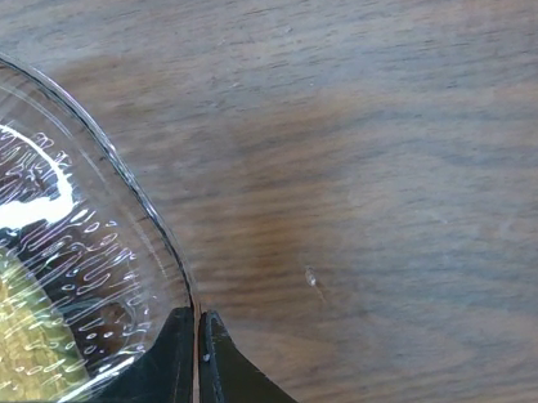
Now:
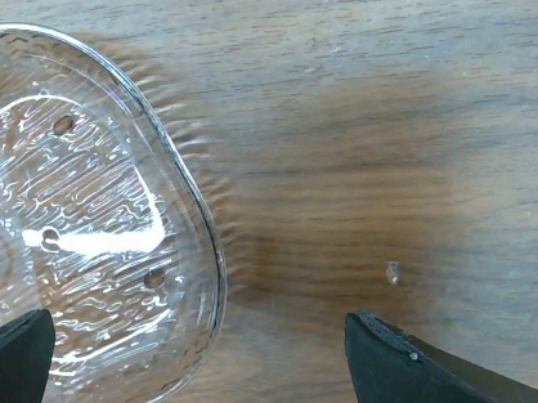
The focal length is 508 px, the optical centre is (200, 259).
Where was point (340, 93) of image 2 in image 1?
[243, 122]
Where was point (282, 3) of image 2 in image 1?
[182, 48]
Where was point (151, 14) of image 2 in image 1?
[67, 67]
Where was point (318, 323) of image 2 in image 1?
[252, 329]
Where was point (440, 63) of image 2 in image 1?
[324, 89]
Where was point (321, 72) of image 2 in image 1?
[224, 106]
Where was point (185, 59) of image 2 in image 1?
[103, 104]
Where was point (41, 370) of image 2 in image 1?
on the gripper
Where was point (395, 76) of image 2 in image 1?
[288, 103]
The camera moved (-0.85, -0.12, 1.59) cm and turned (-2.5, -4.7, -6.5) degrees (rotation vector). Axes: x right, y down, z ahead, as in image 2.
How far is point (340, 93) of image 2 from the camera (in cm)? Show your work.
In image 1: (243, 122)
Lens distortion: small
Without the rotation = (243, 122) rotated by (2.5, 4.7, 6.5) degrees = (303, 105)
Parallax in x = 303 - 340 = -37 px
Pixels from centre = 303 - 200 = 103 px
Depth = (focal length * move right - pixels from centre * move ahead) / parallax = (508 * (-0.85) - 103 * 1.59) / (-37) = (-431.8 - 163.77) / (-37) = -595.57 / (-37) = 16.1 cm
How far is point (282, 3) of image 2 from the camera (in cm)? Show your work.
In image 1: (182, 48)
Lens distortion: small
Without the rotation = (182, 48) rotated by (2.5, 4.7, 6.5) degrees = (249, 23)
Parallax in x = 249 - 282 = -33 px
Pixels from centre = 249 - 200 = 49 px
Depth = (focal length * move right - pixels from centre * move ahead) / parallax = (508 * (-0.85) - 49 * 1.59) / (-33) = (-431.8 - 77.91) / (-33) = -509.71 / (-33) = 15.4 cm
